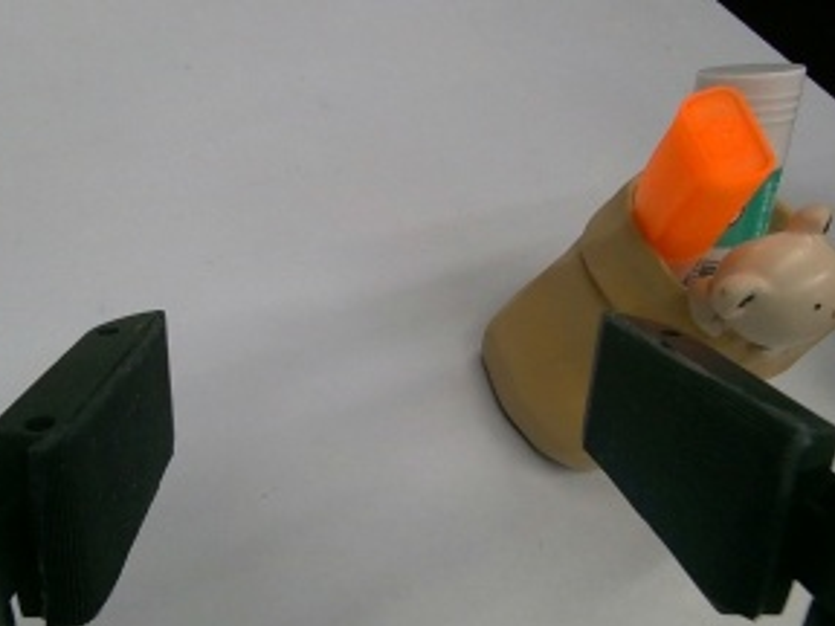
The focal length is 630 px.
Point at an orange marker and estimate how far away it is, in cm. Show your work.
Location: (703, 175)
Edges: (646, 240), (750, 107)
Apparent span = √((750 − 646)² + (240 − 107)²) = 169 px
Physical span ≈ 3.8 cm
Distance = focal length × physical span / apparent span = 630 × 3.8 / 169 = 14.2 cm
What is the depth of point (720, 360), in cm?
8.8
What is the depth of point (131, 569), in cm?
16.2
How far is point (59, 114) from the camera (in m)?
0.244
